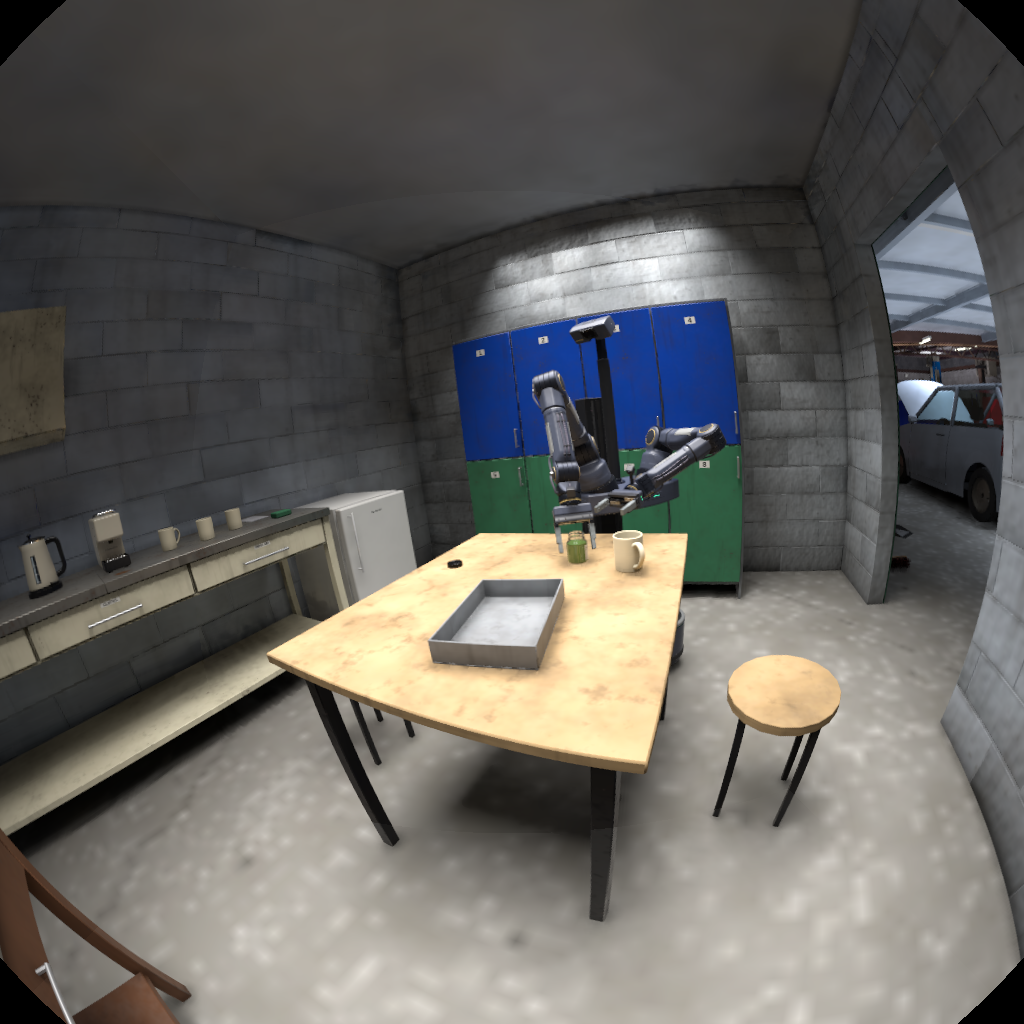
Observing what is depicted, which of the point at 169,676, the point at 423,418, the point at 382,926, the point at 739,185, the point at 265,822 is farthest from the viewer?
the point at 423,418

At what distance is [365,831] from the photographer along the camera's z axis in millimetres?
977

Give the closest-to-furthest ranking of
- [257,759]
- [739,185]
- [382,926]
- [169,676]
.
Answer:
[382,926]
[257,759]
[169,676]
[739,185]

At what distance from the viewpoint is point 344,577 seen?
86.00 inches

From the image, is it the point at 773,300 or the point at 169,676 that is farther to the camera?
the point at 773,300

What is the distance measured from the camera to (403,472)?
3.418 metres

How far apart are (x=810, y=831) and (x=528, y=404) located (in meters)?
2.550

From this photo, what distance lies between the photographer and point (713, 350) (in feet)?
6.460

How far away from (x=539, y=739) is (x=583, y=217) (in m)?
3.217

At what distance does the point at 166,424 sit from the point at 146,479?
0.314 metres

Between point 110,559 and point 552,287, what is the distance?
313.5 cm

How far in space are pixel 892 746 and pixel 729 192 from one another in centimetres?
328.8

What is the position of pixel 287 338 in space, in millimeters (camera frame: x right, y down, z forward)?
(-1504, -1162, 2287)

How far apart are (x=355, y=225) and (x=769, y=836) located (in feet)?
12.540

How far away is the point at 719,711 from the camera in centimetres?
135.3

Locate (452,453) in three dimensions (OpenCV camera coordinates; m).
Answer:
(-0.504, -0.496, 3.420)

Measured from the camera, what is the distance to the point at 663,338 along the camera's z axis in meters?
2.074

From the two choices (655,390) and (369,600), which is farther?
(655,390)

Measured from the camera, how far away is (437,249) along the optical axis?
2962 mm

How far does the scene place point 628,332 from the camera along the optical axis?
215.0 centimetres

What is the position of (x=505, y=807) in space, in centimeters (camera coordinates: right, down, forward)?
(-2.1, 95.4, 108.2)

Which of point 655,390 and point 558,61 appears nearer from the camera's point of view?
point 558,61

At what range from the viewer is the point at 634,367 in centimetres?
218.9
